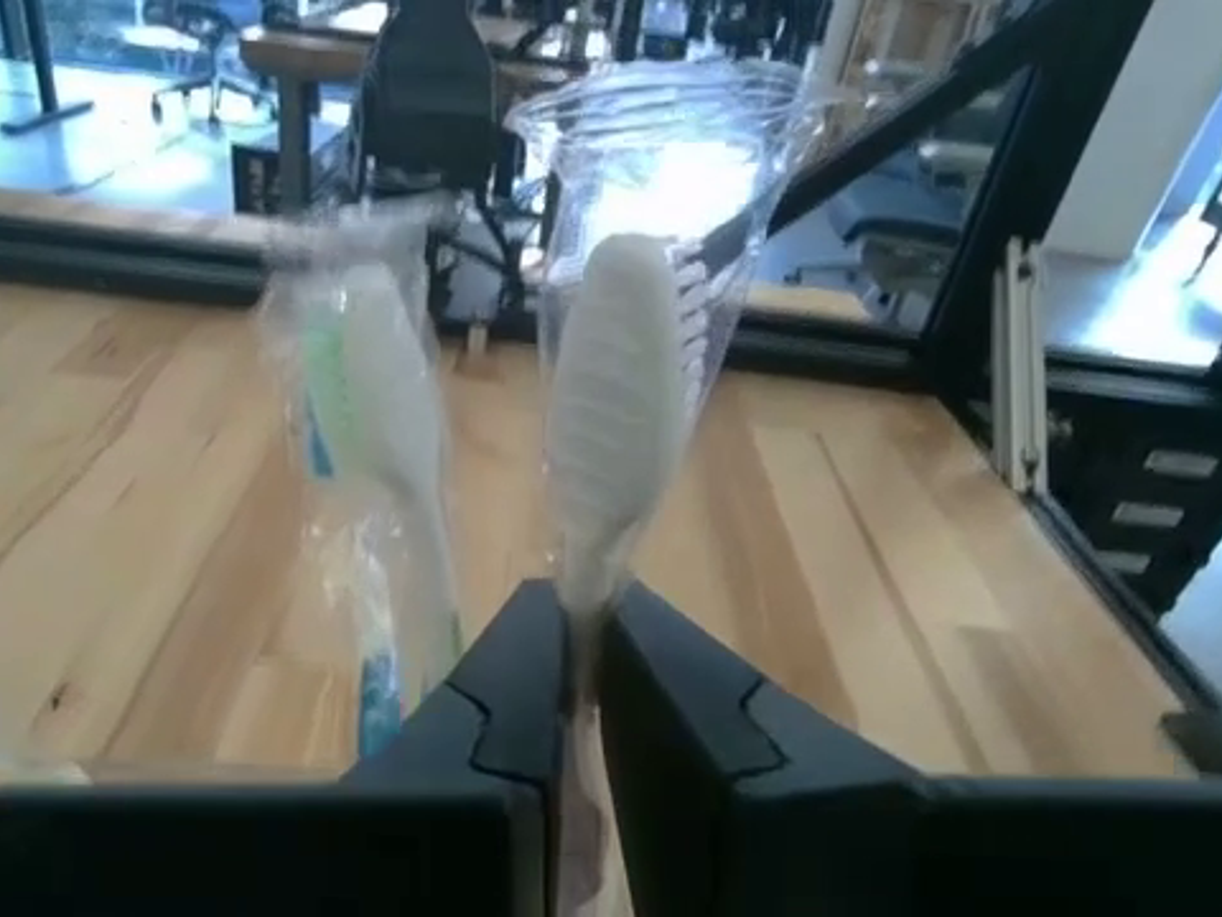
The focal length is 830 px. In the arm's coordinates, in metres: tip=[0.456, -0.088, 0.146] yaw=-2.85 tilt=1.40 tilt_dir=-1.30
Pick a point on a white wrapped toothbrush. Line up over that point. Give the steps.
White wrapped toothbrush: pixel (609, 383)
Going straight down, the gripper lands at: (583, 610)
Gap right in the picture ≈ -0.002 m
Gap up in the picture ≈ 0.001 m
Picture right, in the arm's axes = (cos(yaw), sin(yaw)) = (cos(-2.85), sin(-2.85)) = (-0.958, -0.287)
Picture up, in the arm's axes = (-sin(yaw), cos(yaw)) = (0.287, -0.958)
Move = gap right · picture right + gap up · picture up = -0.002 · (-0.958, -0.287) + 0.001 · (0.287, -0.958) = (0.002, 0.000) m
Target = tip + move = (0.456, -0.088) + (0.002, 0.000) = (0.458, -0.088) m
Length of the move = √(0.002² + 0.000²) = 0.002 m
Lined up before moving (within 0.02 m)? 0.002 < 0.02, so yes
